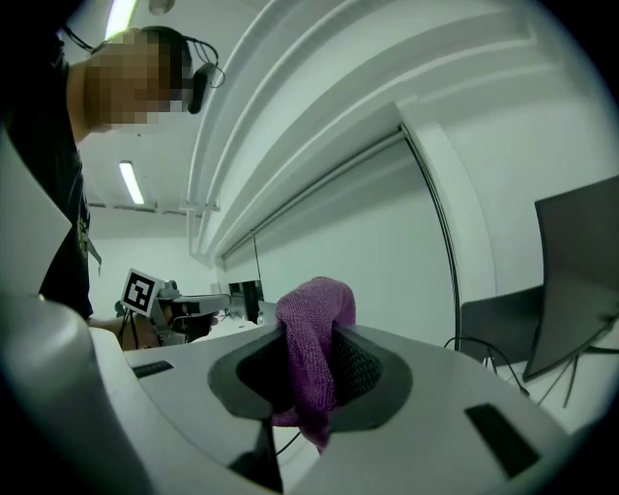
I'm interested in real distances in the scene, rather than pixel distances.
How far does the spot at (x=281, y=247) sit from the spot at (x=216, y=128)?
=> 101.4 centimetres
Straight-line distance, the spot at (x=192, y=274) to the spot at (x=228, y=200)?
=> 234.3 centimetres
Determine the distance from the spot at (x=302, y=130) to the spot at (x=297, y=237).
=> 75.8 centimetres
